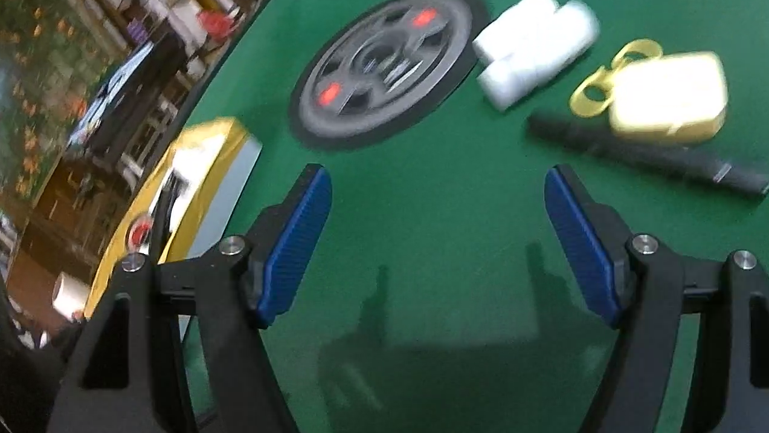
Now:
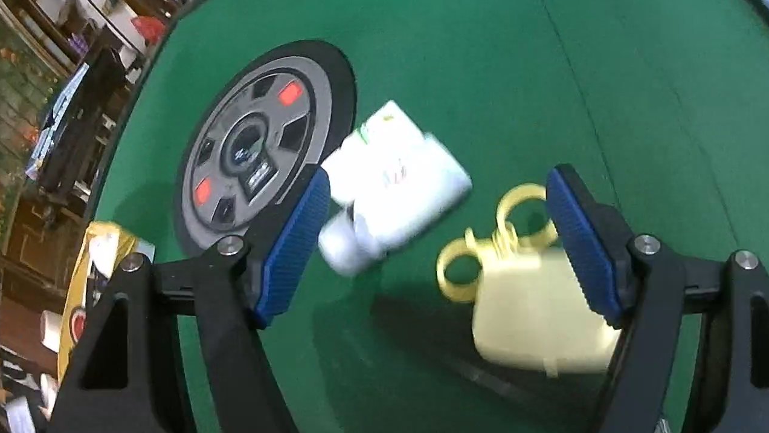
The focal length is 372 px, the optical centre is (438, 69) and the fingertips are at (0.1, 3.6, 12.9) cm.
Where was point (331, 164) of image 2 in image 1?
[484, 37]
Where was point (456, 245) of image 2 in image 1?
[592, 76]
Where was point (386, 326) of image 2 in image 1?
[541, 132]
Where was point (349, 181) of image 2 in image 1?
[507, 37]
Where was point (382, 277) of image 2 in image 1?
[531, 107]
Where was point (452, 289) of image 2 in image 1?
[592, 104]
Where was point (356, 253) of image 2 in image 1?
[516, 84]
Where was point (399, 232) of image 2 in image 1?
[549, 68]
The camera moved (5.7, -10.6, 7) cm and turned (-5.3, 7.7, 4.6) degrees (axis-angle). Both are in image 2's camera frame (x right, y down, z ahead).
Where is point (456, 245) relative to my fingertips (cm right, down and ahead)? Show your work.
Match in image 1: (592, 76)
Lens distortion: small
Without the rotation = (592, 76) rotated by (5.3, -7.7, -4.6) degrees = (535, 32)
Shift in y = 32 - 245 = -213 px
Pixels from centre = 32 - 69 = -37 px
Depth = (focal length × move down - pixels from centre × move ahead) / shift = (372 × (-10.6) - (-37) × 7) / (-213) = (-3943.2 - (-259)) / (-213) = -3684.2 / (-213) = 17.3 cm
Right of the camera ≈ 0.9 cm
Down from the camera ≈ 8.9 cm
From the fingertips = (right, down, depth) - fingertips = (0.9, 8.9, 17.3) - (0.1, 3.6, 12.9) = (0.8, 5.3, 4.4) cm
Between the fingers? no
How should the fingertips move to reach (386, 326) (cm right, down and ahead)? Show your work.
Match in image 1: (541, 132)
Lens distortion: too large to triangulate
Depth ≈ 15.0 cm
Right of the camera ≈ -2.6 cm
Down from the camera ≈ 12.7 cm
From the fingertips = (right, down, depth) - fingertips = (-2.6, 12.7, 15.0) - (0.1, 3.6, 12.9) = (-2.7, 9.1, 2.1) cm
Between the fingers? no
